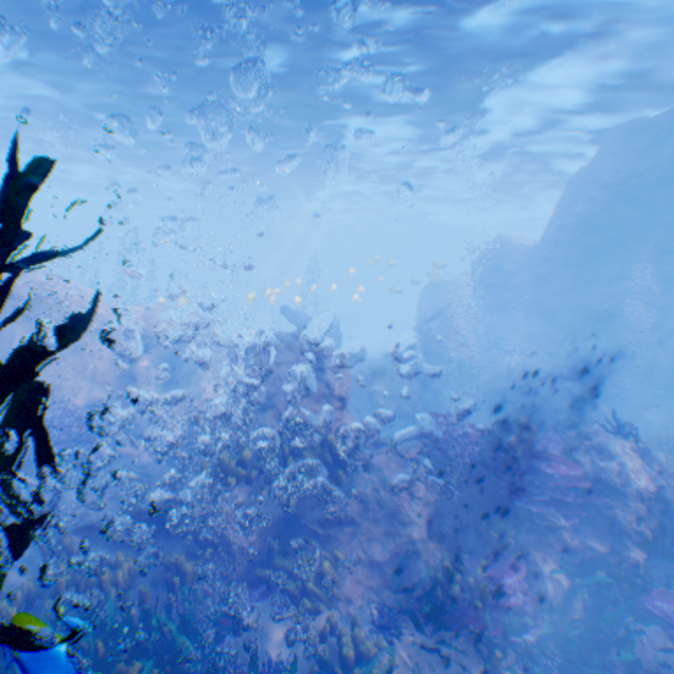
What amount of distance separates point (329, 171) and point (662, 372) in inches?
858

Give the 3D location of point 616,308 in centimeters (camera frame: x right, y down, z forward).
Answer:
(1054, -120, 2350)

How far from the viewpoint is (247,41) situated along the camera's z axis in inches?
633

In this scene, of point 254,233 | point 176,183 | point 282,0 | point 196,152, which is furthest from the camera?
point 254,233

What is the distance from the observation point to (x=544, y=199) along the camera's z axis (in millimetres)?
42924

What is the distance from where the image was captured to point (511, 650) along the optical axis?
9392 mm

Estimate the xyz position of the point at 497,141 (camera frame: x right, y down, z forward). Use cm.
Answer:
(724, -916, 2690)

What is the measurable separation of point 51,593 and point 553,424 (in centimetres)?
1397

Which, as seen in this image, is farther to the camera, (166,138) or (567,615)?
(166,138)

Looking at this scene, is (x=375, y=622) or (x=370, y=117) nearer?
(x=375, y=622)

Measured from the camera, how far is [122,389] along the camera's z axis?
16.0 metres

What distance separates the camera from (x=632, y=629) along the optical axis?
951 cm

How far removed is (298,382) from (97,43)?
13.2 metres

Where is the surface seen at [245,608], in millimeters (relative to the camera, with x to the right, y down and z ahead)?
(-1365, 3840, 8232)

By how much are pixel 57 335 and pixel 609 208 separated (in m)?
24.7

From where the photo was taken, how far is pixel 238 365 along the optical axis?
1881cm

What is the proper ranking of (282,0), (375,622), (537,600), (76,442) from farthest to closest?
(282,0)
(76,442)
(537,600)
(375,622)

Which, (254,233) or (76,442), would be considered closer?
(76,442)

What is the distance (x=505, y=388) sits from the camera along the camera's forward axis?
23.0 m

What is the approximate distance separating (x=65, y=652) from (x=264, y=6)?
51.2ft

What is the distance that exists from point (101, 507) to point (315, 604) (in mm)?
3978

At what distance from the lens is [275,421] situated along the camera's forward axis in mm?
10756

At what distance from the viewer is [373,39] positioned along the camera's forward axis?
15.9 m
